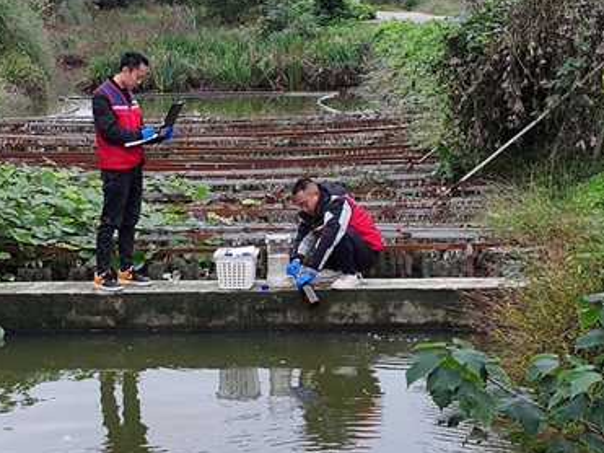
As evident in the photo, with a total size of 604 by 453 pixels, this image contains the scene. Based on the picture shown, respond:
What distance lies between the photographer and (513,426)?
223 inches

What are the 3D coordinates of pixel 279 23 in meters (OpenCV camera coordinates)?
(-0.56, -4.97, 27.92)

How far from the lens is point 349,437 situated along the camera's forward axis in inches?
225

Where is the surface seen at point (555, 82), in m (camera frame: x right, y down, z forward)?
(2.11, -1.20, 9.65)

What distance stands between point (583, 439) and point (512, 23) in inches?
243

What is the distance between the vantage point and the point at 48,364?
7.01 metres

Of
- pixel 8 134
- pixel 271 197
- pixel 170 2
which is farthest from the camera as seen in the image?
pixel 170 2

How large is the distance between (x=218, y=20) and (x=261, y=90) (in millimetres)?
12566

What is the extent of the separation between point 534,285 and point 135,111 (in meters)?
2.84

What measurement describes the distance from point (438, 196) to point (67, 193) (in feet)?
10.4

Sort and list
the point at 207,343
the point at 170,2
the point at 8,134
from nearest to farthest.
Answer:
the point at 207,343 → the point at 8,134 → the point at 170,2

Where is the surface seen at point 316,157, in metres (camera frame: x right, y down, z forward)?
(0.15, -0.72, 11.95)

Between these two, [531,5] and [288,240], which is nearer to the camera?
[288,240]

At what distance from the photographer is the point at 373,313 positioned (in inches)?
296

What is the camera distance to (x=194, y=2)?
35846 mm

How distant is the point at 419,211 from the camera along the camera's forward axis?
915 cm

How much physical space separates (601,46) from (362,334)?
11.9 ft

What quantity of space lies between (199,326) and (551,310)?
2.50 m

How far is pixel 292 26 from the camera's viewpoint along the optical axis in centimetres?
2688

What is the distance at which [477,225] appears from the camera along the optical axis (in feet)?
27.9

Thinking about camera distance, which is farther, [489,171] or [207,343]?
[489,171]

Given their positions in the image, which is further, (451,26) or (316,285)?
(451,26)

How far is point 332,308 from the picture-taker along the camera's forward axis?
749 centimetres
